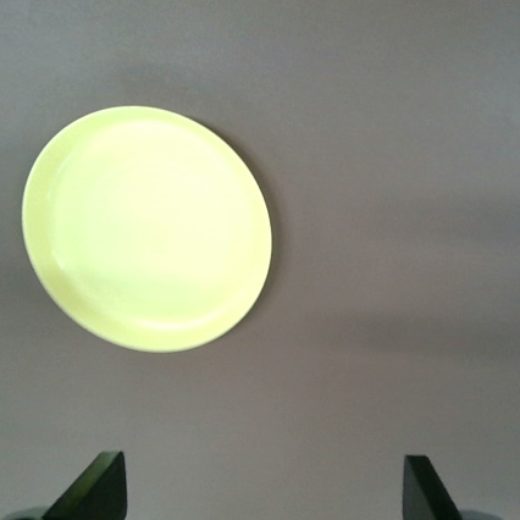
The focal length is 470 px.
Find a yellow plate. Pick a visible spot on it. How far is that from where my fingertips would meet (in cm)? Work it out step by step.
Where the fingertips would meet: pixel (269, 466), depth ≈ 16.4 cm
Yellow plate: pixel (147, 226), depth ≈ 36.3 cm
Ahead = object depth - fingertip depth = 36.3 - 16.4 = 19.9 cm
Right of the fingertips ≈ -10.8 cm
Down from the fingertips ≈ -11.2 cm
Straight-line distance = sqrt(ahead^2 + right^2 + down^2) = sqrt(19.9^2 + (-10.8)^2 + (-11.2)^2) = 25.3 cm
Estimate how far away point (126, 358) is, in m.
0.41
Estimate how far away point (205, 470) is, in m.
0.44
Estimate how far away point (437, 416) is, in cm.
41.6
